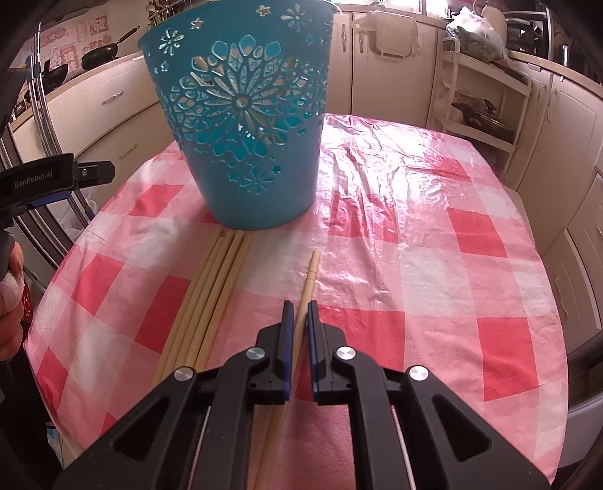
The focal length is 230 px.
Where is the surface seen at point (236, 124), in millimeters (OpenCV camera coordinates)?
(-35, -69, 108)

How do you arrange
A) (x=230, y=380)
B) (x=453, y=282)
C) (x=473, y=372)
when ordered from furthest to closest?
(x=453, y=282) → (x=473, y=372) → (x=230, y=380)

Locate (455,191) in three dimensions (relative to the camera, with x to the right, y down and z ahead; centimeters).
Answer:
(16.4, -6.5, 20.2)

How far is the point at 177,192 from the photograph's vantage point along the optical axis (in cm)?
22.1

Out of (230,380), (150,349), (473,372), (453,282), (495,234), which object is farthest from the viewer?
(495,234)

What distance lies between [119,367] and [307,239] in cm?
16.3

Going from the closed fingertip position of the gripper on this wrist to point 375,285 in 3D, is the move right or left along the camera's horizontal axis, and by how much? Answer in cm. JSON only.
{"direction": "right", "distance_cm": 4.5}

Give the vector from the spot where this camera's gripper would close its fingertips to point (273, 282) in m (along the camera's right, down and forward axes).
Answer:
(-0.019, -0.017, 0.016)

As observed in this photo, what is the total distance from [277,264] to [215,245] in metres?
0.053

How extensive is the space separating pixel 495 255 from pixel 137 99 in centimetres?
149.2

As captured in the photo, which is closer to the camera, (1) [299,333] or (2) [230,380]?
(2) [230,380]

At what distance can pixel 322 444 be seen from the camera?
0.267 feet

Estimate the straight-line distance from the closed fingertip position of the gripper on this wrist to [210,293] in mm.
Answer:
61

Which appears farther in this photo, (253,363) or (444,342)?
(444,342)

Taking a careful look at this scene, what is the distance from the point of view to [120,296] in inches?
5.44

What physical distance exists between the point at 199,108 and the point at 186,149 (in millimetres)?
36

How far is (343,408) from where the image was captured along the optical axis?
93 mm

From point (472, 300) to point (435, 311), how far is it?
0.033 metres

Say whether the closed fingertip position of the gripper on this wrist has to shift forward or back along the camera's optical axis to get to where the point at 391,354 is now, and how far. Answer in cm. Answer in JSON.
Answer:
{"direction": "back", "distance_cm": 1.9}

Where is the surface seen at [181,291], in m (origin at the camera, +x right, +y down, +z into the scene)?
(-0.082, 0.027, 0.142)

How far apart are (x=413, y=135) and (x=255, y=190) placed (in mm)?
281

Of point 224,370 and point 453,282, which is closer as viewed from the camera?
point 224,370

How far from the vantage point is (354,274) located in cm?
14.6

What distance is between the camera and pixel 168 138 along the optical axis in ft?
3.914

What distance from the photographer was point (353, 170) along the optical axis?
225mm

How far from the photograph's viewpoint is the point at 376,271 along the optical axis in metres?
0.146

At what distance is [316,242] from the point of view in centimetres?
16.5
